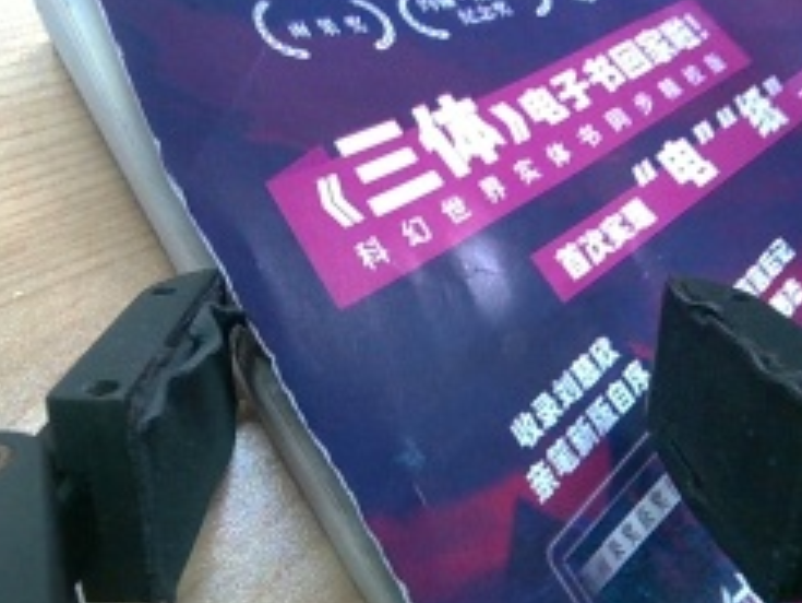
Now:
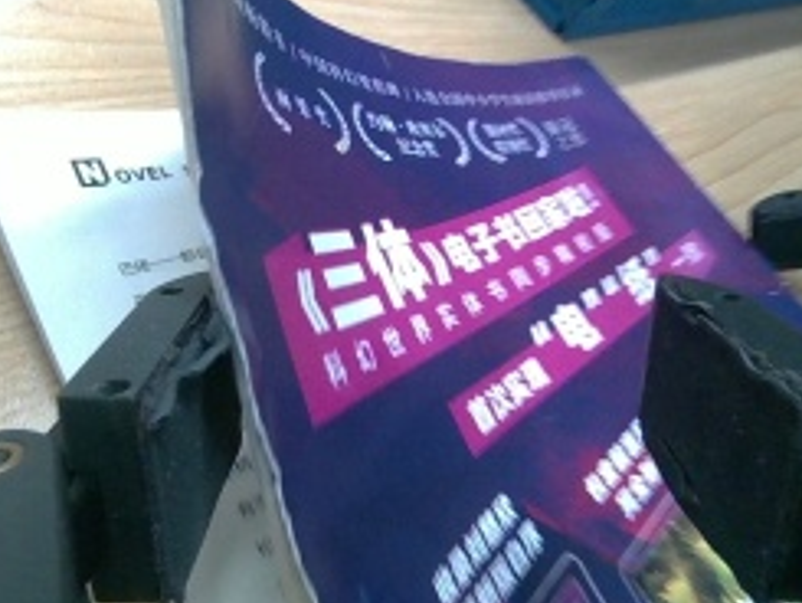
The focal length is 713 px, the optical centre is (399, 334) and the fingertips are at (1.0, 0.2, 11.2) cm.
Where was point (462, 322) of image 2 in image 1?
[545, 174]
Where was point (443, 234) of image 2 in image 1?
[520, 91]
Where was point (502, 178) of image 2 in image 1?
[592, 19]
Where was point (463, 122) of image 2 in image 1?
out of view
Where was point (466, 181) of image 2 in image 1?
[547, 31]
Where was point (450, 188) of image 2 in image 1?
[527, 42]
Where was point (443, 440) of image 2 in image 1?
[523, 292]
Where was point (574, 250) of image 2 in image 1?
[682, 84]
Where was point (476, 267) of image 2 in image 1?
[562, 116]
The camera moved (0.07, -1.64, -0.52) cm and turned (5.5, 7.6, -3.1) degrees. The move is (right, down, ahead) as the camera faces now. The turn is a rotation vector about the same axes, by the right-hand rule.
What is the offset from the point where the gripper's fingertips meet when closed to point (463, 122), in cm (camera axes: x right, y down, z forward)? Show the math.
In image 1: out of view, so can't triangulate
Depth ≈ 18.6 cm
Right of the camera = (x - centre x) · depth / focal length = (463 - 399) · 18.6 / 713 = 1.7 cm
Down from the camera = (y - centre y) · depth / focal length = (122 - 334) · 18.6 / 713 = -5.5 cm
From the fingertips = (right, down, depth) - fingertips = (1.7, -5.5, 18.6) - (1.0, 0.2, 11.2) = (0.7, -5.7, 7.4) cm
If I closed now, would that point be between the fingertips? no
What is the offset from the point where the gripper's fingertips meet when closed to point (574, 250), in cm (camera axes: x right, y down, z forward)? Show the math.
In image 1: (682, 84)
Lens distortion: small
Corrected for the turn = (682, 84) rotated by (-5.5, -7.6, 3.1) degrees = (582, 179)
Disparity in y = 179 - 250 = -71 px
Pixels from centre = 179 - 334 = -155 px
Depth = (focal length · move down - pixels from centre · move ahead) / disparity = (713 · (-1.64) - (-155) · (-0.52)) / (-71) = (-1169.32 - 80.6) / (-71) = -1249.92 / (-71) = 17.6 cm
Right of the camera = (x - centre x) · depth / focal length = (574 - 399) · 17.6 / 713 = 4.3 cm
Down from the camera = (y - centre y) · depth / focal length = (250 - 334) · 17.6 / 713 = -2.1 cm
From the fingertips = (right, down, depth) - fingertips = (4.3, -2.1, 17.6) - (1.0, 0.2, 11.2) = (3.3, -2.3, 6.4) cm
If I closed now, would that point be between the fingertips? no
